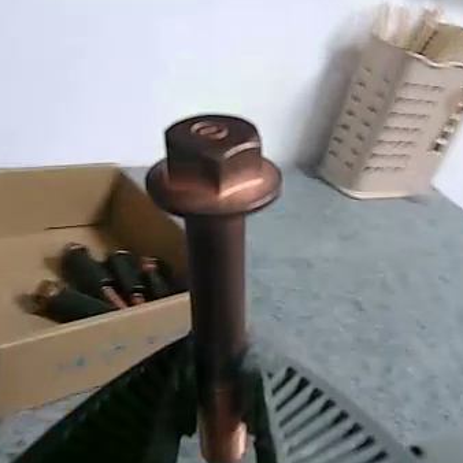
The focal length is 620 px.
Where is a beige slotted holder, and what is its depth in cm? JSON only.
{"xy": [403, 106], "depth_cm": 62.2}
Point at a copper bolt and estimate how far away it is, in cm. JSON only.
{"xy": [211, 284], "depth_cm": 11.0}
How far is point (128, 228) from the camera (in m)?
0.451
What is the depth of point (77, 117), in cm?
52.3
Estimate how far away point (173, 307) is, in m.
0.337
